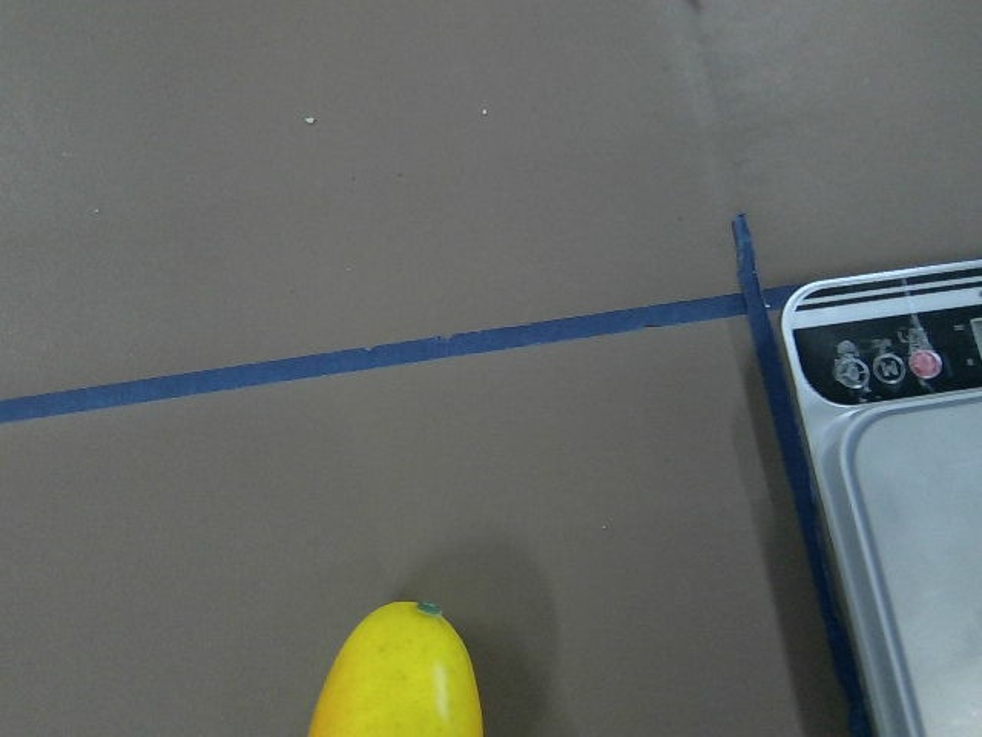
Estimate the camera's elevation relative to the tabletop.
The camera is at 29.6cm.
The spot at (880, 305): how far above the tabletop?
It's 2.1cm up.
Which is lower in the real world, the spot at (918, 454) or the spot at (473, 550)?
The spot at (473, 550) is lower.
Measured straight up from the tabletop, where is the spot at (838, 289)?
Its height is 2.0cm.
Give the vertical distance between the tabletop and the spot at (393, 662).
It's 5.2cm up.
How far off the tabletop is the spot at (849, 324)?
It's 2.1cm up.
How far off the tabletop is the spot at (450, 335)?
It's 0.0cm up.
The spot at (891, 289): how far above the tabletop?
It's 2.1cm up.
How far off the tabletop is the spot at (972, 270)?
It's 2.0cm up.
